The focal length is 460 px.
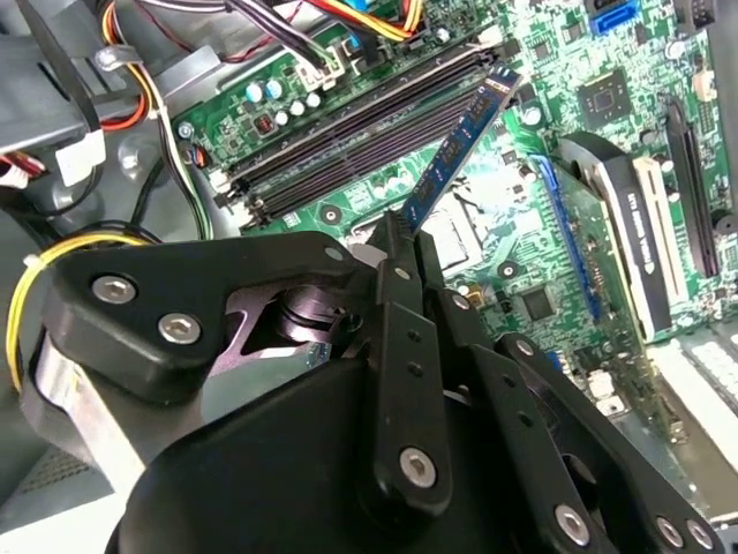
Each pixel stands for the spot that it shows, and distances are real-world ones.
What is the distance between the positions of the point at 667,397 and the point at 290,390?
256mm

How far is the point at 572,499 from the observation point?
7.3cm

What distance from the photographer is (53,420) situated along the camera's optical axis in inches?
3.17

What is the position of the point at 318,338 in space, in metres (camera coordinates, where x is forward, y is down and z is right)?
(0.116, 0.017, -0.012)

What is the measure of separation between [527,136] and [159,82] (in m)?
0.186

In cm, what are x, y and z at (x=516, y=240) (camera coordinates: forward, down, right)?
(25.5, -1.8, 8.3)

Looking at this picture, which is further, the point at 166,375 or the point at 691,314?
the point at 691,314

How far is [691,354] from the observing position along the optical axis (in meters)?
0.267

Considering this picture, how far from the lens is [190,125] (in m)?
0.231

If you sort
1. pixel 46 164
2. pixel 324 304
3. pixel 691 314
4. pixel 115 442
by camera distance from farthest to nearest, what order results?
pixel 691 314 > pixel 46 164 > pixel 324 304 > pixel 115 442

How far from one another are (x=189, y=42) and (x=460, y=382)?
21.5 centimetres

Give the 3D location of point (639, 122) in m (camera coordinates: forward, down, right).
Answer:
(0.222, -0.074, 0.133)

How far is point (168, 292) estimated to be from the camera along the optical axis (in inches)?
3.10

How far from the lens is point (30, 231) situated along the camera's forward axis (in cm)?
26.0

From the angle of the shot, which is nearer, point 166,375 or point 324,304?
point 166,375

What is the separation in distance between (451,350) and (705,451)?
193 millimetres

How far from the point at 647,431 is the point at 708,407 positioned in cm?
3.2

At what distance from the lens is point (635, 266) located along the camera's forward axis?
0.595 ft

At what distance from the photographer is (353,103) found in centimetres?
21.3

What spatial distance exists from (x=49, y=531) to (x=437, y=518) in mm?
168

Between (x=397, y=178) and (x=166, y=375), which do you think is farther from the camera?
(x=397, y=178)

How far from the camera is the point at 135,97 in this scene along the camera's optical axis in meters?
0.204

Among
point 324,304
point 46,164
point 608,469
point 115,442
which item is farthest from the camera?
point 46,164
